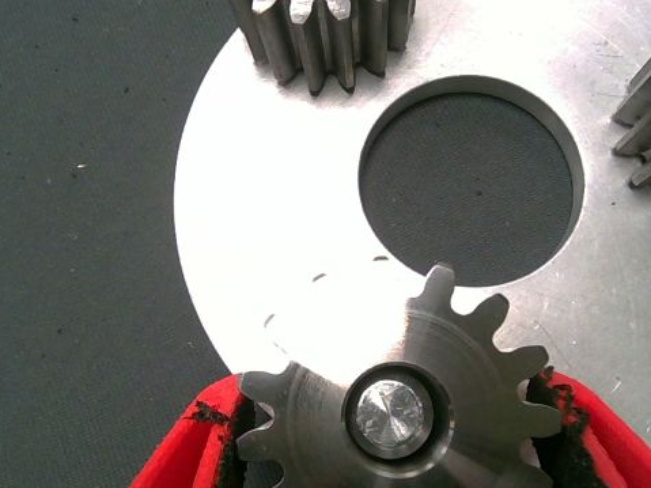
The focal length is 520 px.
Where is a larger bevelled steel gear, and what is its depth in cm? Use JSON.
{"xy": [401, 428], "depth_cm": 7.6}
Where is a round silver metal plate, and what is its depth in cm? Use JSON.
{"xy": [648, 307], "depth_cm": 11.0}
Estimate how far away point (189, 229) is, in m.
0.121
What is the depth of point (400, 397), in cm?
7.7
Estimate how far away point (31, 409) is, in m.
0.121
